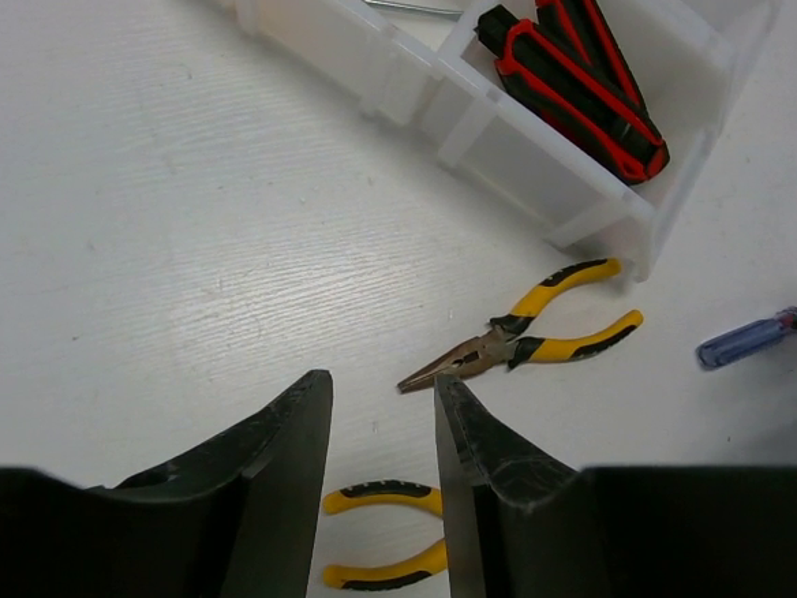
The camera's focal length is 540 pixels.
Q: I want to know the distance between the gripper fingertips and the pliers at pixel (380, 497). Answer in centimeters. Roughly is fine.
A: 17
